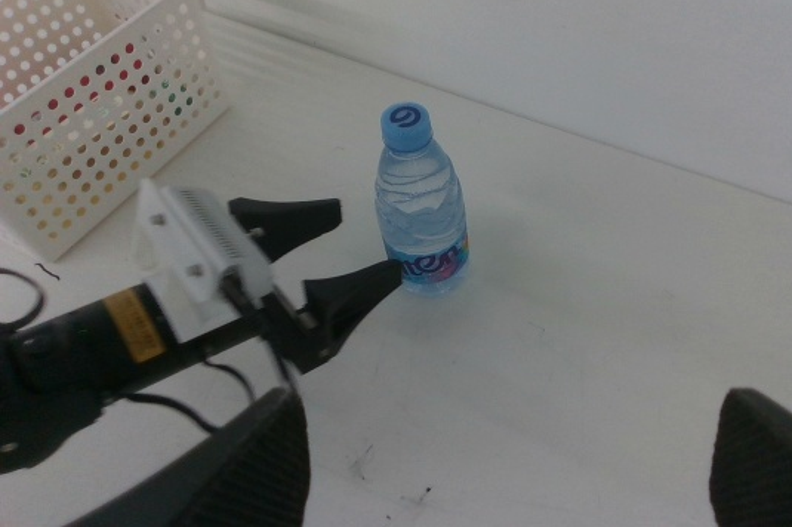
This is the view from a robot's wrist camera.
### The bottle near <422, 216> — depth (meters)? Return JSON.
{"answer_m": 0.469}

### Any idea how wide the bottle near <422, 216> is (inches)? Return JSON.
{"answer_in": 2.5}

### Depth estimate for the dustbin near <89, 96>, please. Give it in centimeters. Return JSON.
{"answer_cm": 53.3}

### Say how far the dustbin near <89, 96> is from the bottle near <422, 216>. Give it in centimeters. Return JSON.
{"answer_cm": 29.3}

